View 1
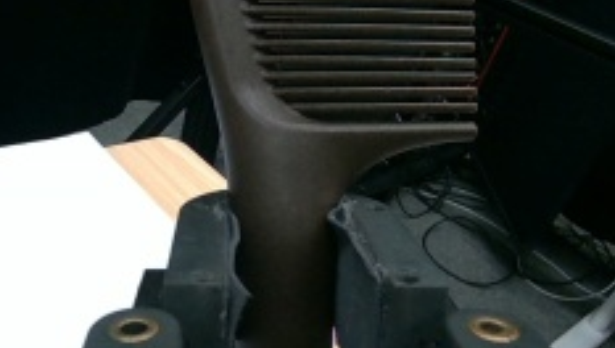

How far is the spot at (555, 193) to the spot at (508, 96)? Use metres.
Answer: around 0.36 m
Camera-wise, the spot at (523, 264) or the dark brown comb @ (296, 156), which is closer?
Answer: the dark brown comb @ (296, 156)
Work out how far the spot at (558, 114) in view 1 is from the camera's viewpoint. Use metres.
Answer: around 1.55 m
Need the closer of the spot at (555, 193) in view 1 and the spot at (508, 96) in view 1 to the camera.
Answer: the spot at (555, 193) in view 1
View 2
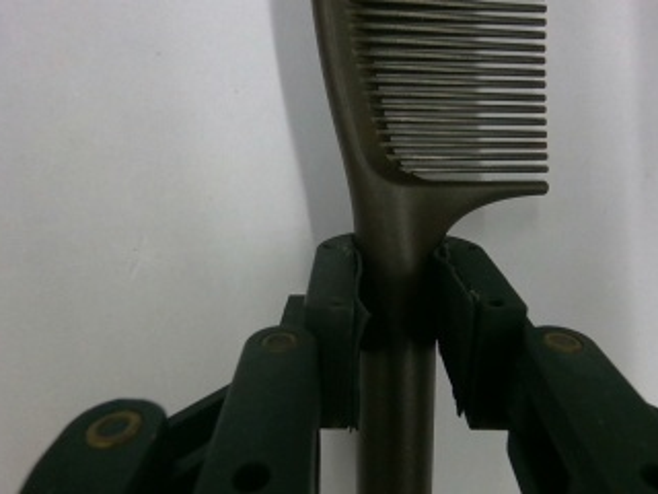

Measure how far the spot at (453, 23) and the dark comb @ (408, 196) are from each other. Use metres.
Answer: around 0.04 m
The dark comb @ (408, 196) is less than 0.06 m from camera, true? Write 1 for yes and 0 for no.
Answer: 0
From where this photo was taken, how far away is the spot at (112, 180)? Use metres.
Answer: around 0.11 m
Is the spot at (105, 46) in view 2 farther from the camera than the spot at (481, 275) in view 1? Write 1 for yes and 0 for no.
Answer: 0
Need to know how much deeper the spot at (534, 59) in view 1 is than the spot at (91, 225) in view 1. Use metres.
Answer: around 1.28 m
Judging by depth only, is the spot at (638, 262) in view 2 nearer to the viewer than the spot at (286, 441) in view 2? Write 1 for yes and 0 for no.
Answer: 0
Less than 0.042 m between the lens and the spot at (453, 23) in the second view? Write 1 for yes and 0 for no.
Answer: 0
